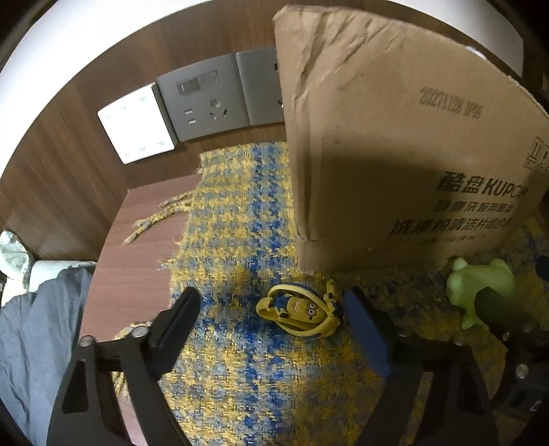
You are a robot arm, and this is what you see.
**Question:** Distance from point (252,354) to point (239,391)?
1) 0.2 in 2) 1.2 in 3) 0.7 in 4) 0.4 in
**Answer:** 2)

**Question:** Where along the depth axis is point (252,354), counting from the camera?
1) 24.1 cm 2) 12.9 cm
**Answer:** 2)

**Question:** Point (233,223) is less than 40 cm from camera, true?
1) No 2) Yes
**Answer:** 2)

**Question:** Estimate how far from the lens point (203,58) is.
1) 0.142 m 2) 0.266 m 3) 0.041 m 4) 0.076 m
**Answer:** 1)

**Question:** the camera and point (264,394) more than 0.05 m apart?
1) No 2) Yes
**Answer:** 2)

